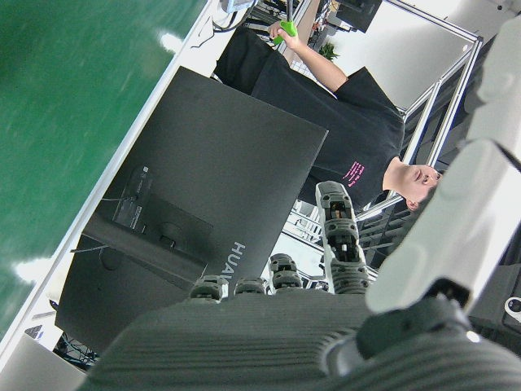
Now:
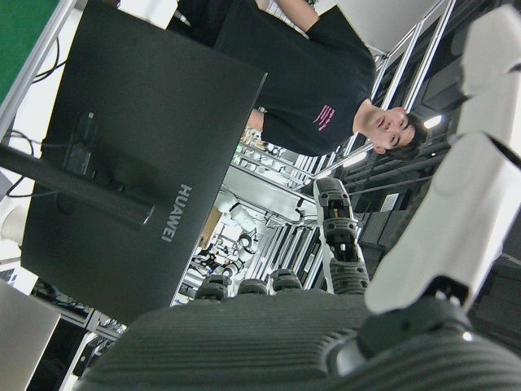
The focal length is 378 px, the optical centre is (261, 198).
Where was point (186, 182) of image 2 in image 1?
[240, 240]
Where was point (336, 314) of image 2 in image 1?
on the gripper
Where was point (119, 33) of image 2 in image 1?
[180, 90]
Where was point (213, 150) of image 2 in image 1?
[271, 206]
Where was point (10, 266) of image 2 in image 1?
[38, 323]
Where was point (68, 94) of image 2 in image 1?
hidden
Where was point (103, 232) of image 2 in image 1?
[149, 290]
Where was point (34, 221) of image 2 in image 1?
[75, 277]
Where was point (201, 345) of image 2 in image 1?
on the gripper
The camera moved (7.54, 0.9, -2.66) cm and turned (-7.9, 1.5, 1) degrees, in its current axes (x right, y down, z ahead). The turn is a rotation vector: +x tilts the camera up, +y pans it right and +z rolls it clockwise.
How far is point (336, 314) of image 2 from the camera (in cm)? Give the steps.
Match in image 1: it moves with the camera, so can't triangulate
Depth by eye ≈ 9.2 cm
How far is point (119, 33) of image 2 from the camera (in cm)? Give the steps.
Match in image 1: (180, 90)
Lens distortion: small
Corrected for the turn = (180, 90) rotated by (7.9, -1.5, -1) degrees = (163, 32)
Parallax in x = 163 - 119 = 44 px
Pixels from centre = 163 - 261 = -98 px
Depth = (focal length × move right - pixels from centre × move ahead) / parallax = (378 × 7.54 - (-98) × (-2.66)) / 44 = (2850.12 - 260.68) / 44 = 2589.44 / 44 = 58.9 cm
